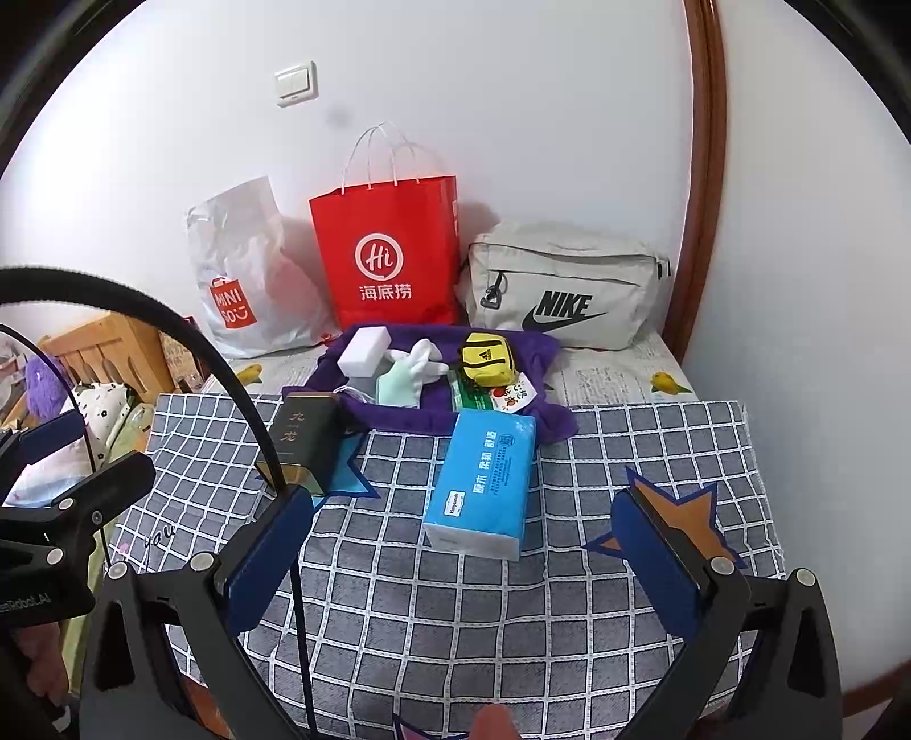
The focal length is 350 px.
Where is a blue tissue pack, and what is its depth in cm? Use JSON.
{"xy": [476, 512], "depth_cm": 29.9}
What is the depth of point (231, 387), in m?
0.073
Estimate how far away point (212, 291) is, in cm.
49.6
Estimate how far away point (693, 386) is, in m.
0.687
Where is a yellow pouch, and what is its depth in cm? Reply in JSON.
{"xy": [488, 363], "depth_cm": 49.3}
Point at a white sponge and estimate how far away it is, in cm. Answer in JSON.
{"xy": [368, 345], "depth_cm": 49.7}
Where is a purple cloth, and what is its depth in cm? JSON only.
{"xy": [536, 350], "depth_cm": 52.3}
